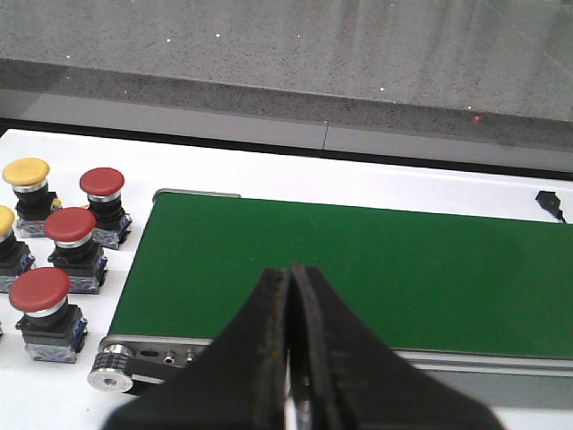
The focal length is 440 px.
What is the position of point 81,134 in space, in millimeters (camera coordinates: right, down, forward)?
(-276, -81, 592)

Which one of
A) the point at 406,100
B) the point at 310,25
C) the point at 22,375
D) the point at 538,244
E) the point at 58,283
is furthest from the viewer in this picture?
the point at 310,25

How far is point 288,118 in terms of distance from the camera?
1.868ft

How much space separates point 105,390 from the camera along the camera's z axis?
28.6cm

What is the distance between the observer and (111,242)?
43.3 centimetres

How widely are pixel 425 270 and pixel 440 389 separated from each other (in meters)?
0.320

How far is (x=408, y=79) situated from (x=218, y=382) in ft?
1.969

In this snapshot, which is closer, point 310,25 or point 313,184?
point 313,184

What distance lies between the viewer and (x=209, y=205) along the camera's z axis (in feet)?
1.316

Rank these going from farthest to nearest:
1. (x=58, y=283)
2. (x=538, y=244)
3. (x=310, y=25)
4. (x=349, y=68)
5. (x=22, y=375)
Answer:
1. (x=310, y=25)
2. (x=349, y=68)
3. (x=538, y=244)
4. (x=22, y=375)
5. (x=58, y=283)

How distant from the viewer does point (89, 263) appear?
37.6cm

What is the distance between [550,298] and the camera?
357mm

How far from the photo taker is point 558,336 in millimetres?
330

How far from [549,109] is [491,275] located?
0.322m

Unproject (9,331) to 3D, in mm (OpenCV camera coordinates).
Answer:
(-228, 111, 363)

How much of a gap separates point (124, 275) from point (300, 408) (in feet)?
1.141

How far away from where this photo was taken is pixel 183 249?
0.357 metres

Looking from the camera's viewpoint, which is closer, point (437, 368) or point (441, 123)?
point (437, 368)

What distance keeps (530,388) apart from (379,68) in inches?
17.31

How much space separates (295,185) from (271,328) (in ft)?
1.544

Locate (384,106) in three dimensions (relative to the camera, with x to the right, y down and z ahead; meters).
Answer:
(0.122, -0.111, 0.551)

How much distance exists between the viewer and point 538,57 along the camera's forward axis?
2.413ft

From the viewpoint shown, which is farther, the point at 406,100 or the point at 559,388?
the point at 406,100
